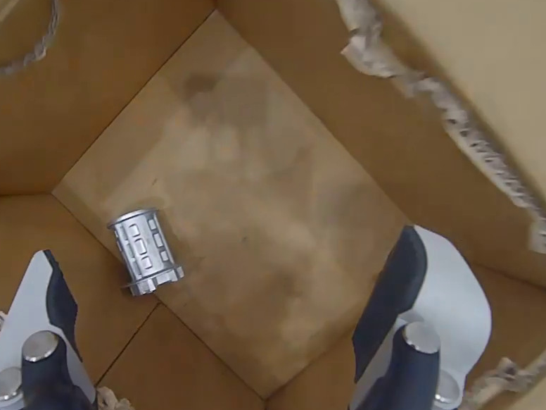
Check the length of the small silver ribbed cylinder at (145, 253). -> 6.7 cm
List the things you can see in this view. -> Cardboard box, silver cylindrical part, two gripper fingers
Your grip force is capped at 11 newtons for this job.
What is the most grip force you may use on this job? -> You may use at most 11 newtons of grip force.
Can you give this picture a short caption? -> Silver cylinder in a cardboard box
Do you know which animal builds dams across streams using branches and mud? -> The beaver
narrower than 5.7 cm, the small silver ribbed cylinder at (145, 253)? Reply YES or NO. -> YES
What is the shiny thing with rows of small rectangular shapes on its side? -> It is a silver cylindrical part with a wider, notched rim at one end.
